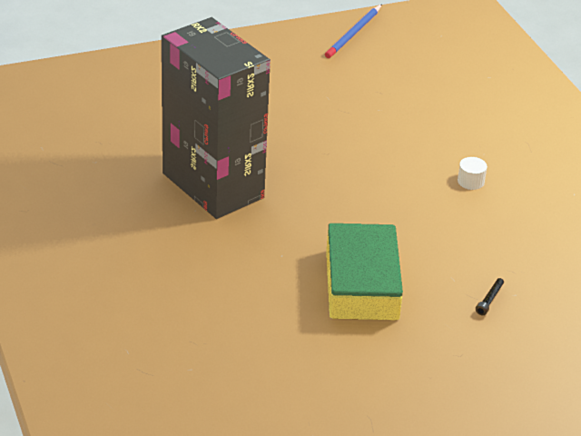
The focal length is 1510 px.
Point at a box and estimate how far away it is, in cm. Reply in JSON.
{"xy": [214, 115], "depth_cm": 145.3}
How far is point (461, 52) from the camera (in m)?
1.796
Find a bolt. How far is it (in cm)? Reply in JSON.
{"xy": [488, 298], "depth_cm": 143.8}
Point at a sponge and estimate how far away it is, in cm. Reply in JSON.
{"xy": [363, 272], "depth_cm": 141.9}
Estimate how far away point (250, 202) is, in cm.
154.6
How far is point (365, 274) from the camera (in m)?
1.416
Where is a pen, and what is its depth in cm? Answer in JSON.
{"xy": [352, 32], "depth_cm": 180.6}
